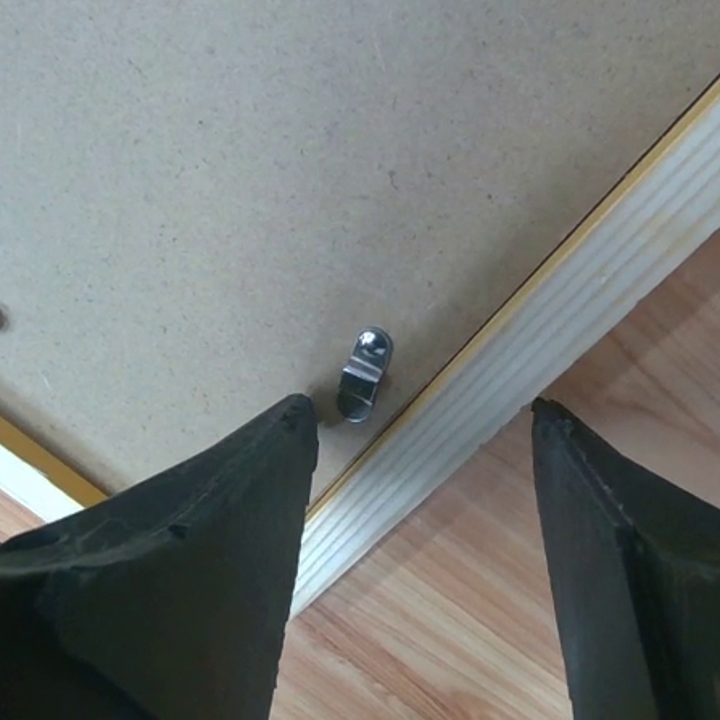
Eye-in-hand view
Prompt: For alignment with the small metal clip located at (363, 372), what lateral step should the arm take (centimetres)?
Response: left: 1.3 centimetres

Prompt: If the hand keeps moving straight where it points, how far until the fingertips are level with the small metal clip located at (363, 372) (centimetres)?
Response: around 0.6 centimetres

